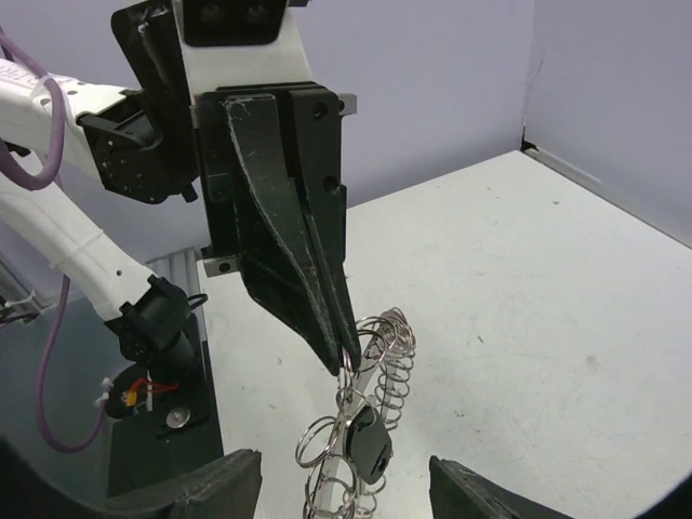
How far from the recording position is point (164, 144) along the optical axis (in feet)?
0.906

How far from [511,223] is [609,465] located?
383 millimetres

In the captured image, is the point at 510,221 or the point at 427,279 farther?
the point at 510,221

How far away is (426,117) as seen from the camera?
84.2cm

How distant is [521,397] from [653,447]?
122 millimetres

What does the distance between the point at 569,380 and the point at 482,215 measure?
0.321 metres

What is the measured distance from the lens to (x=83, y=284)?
45.7cm

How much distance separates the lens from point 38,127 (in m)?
0.321

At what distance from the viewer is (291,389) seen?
0.526 meters

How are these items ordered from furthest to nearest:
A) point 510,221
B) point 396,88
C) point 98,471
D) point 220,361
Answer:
1. point 396,88
2. point 510,221
3. point 220,361
4. point 98,471

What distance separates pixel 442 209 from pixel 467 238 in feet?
0.301

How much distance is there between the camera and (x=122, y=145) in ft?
0.922

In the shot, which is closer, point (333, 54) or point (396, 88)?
point (333, 54)

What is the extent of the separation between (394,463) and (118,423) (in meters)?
0.345

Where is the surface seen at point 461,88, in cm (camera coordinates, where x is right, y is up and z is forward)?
(23.0, 33.3, 83.1)

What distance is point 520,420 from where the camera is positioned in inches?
17.53

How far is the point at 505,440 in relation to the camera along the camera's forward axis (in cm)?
43.3

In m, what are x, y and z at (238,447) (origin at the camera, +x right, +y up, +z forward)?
(-0.120, -0.215, 0.481)

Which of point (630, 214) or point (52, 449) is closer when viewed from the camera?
point (52, 449)

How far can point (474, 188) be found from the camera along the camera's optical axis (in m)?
0.778

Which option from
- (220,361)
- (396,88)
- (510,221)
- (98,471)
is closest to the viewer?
(98,471)

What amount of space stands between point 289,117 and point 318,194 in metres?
0.035

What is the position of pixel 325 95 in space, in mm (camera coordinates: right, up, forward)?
(-8, 69, 181)
